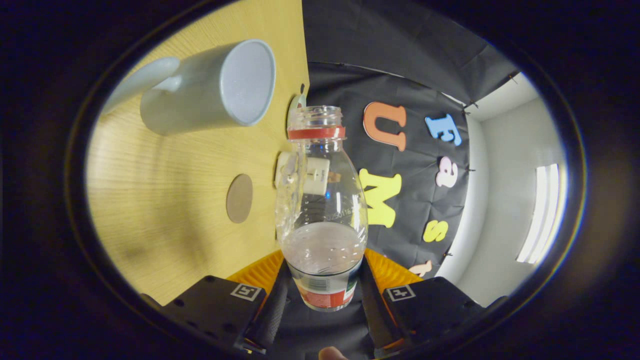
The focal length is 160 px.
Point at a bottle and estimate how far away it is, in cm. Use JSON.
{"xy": [322, 209], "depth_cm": 8.8}
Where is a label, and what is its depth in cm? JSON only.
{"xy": [327, 295], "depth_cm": 10.3}
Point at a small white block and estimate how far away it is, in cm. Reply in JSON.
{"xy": [316, 175], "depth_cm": 8.7}
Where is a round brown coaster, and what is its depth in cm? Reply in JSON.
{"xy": [239, 198], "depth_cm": 29.2}
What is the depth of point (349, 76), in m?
0.808
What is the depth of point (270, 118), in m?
0.391
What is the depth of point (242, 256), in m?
0.293
